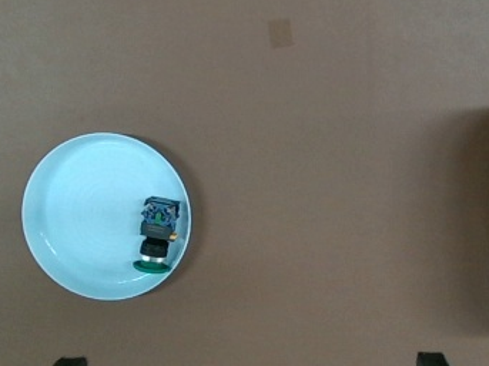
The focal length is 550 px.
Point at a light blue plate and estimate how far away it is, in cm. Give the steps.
Pixel: (89, 188)
Endpoints: (22, 216), (190, 216)
Size in pixels = 190 - 22 = 168 px
True size ~ 18.5 cm
Distance = focal length * true size / size in pixels = 550 * 18.5 / 168 = 60.6 cm
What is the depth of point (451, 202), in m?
0.61
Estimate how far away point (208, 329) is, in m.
0.63
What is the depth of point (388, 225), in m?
0.61
